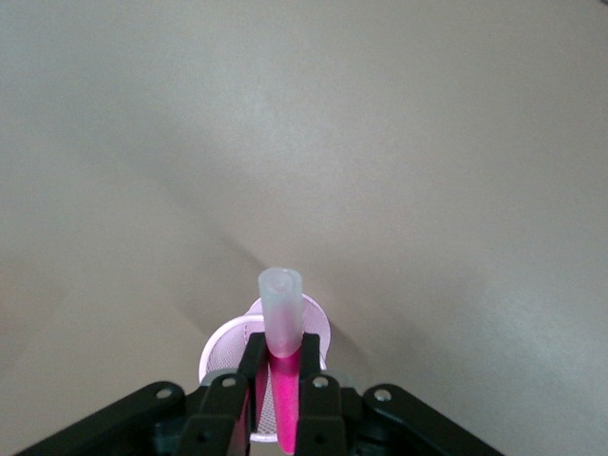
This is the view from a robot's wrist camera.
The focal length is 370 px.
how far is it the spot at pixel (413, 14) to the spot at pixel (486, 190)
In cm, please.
16.2 cm
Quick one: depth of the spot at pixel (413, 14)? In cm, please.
31.2 cm
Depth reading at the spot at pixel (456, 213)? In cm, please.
31.7 cm
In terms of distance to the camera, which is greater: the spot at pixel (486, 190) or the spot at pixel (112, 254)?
the spot at pixel (112, 254)
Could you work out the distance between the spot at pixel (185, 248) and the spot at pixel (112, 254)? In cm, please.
7.7 cm
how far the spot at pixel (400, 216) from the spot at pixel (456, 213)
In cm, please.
4.7 cm
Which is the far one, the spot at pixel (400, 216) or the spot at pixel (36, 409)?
the spot at pixel (36, 409)
